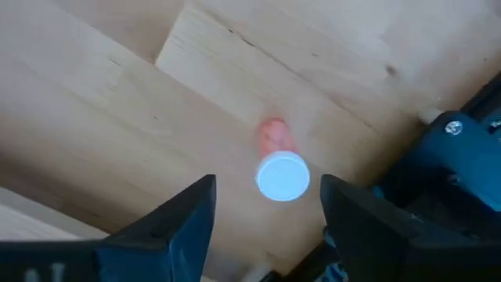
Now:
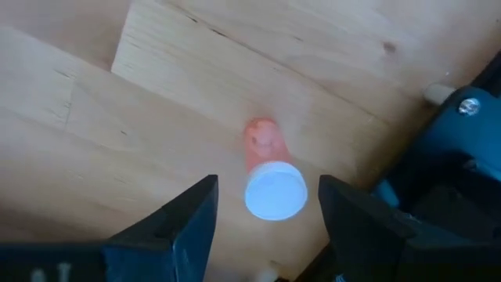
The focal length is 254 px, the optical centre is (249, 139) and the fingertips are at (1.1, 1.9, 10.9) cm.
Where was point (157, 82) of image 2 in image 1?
[192, 79]
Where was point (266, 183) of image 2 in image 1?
[275, 169]
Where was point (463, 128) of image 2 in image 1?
[447, 146]
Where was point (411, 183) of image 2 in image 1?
[399, 191]
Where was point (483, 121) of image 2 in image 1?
[465, 141]
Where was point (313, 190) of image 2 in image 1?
[315, 185]
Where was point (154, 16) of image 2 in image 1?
[199, 24]
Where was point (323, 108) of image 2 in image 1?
[330, 117]
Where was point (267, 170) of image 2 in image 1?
[277, 157]
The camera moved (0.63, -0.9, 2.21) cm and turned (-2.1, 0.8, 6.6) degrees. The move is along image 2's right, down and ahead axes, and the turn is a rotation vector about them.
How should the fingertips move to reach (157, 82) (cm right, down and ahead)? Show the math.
In image 1: (192, 79)
Lens distortion: small
With the camera's turn undone = (192, 79) rotated by (2.1, -0.8, -6.6) degrees = (181, 76)
Disparity in x = 181 − 157 = 24 px
Pixels from centre = 181 − 249 = -68 px
Depth = (focal length × move right − pixels from centre × move ahead) ÷ disparity = (254 × 0.63 − (-68) × 2.21) ÷ 24 = (160.02 − (-150.28)) ÷ 24 = 310.3 ÷ 24 = 12.9 cm
Right of the camera = (x − centre x) × depth ÷ focal length = (157 − 249) × 12.9 ÷ 254 = -4.7 cm
Down from the camera = (y − centre y) × depth ÷ focal length = (82 − 139) × 12.9 ÷ 254 = -2.9 cm
Offset = (right, down, depth) − fingertips = (-4.7, -2.9, 12.9) − (1.1, 1.9, 10.9) = (-5.8, -4.8, 2.0) cm
Between the fingers? no
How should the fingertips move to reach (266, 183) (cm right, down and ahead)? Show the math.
In image 1: (275, 169)
Lens distortion: small
With the camera's turn undone = (275, 169) rotated by (2.1, -0.8, -6.6) degrees = (274, 157)
Disparity in y = 157 − 183 = -26 px
Pixels from centre = 157 − 139 = 18 px
Depth = (focal length × move down − pixels from centre × move ahead) ÷ disparity = (254 × (-0.9) − 18 × 2.21) ÷ (-26) = (-228.6 − 39.78) ÷ (-26) = -268.38 ÷ (-26) = 10.3 cm
Right of the camera = (x − centre x) × depth ÷ focal length = (266 − 249) × 10.3 ÷ 254 = 0.7 cm
Down from the camera = (y − centre y) × depth ÷ focal length = (183 − 139) × 10.3 ÷ 254 = 1.8 cm
Offset = (right, down, depth) − fingertips = (0.7, 1.8, 10.3) − (1.1, 1.9, 10.9) = (-0.4, -0.1, -0.6) cm
Between the fingers? yes
